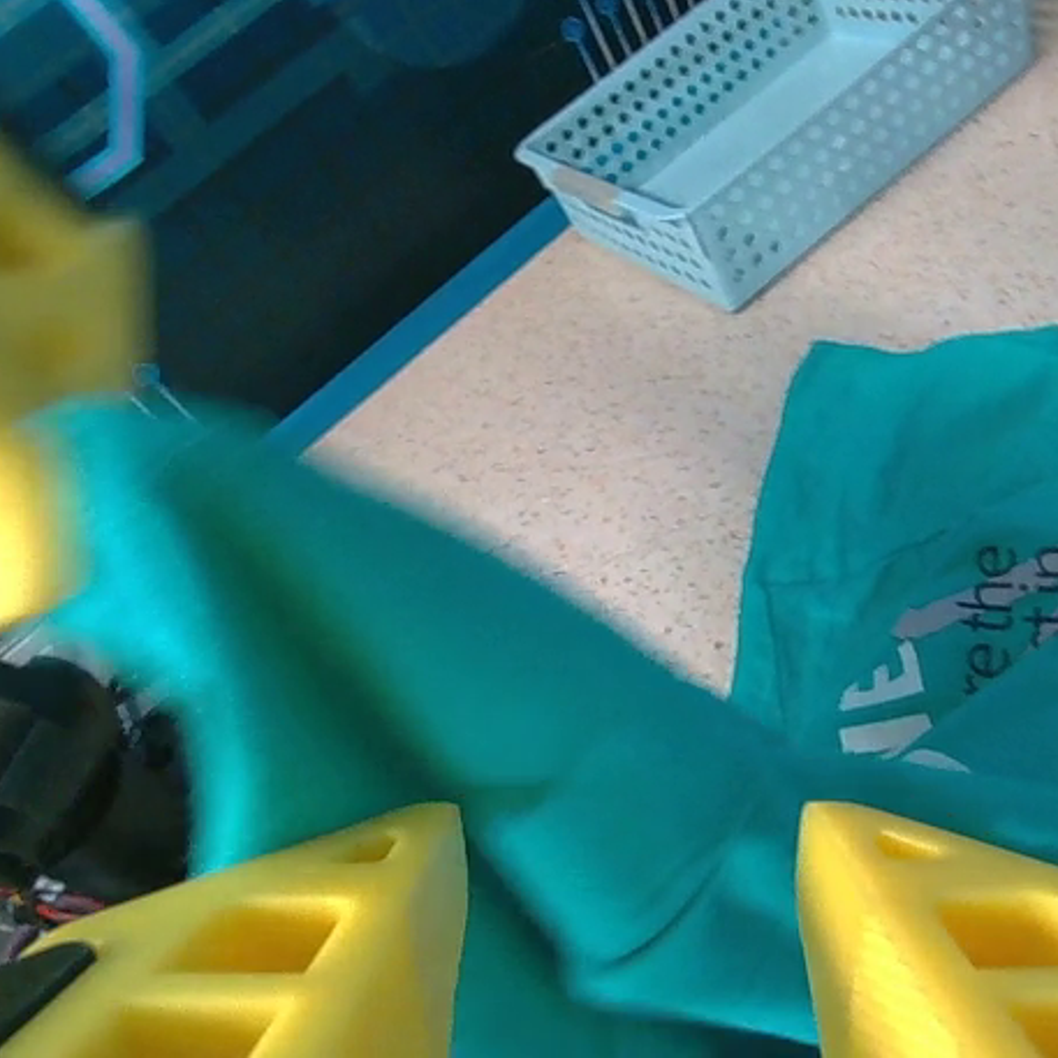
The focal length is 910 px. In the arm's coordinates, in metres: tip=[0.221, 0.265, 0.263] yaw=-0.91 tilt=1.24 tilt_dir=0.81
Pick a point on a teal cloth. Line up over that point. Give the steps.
Teal cloth: at (359, 665)
Spot straight below the gripper: (673, 889)
Offset right in the image ≈ -0.014 m
Offset up in the image ≈ 0.007 m
Image right, in the arm's axes = (cos(yaw), sin(yaw)) = (cos(-0.91), sin(-0.91)) = (0.614, -0.790)
Image up, in the arm's axes = (-sin(yaw), cos(yaw)) = (0.790, 0.614)
Move = offset right × image right + offset up × image up = -0.014 × (0.614, -0.790) + 0.007 × (0.790, 0.614) = (-0.003, 0.015) m
New position = tip + move = (0.221, 0.265) + (-0.003, 0.015) = (0.218, 0.280) m
Distance to move = √((-0.003)² + 0.015²) = 0.015 m
Lined up to begin with (within 0.02 m)? 0.015 < 0.02, so yes
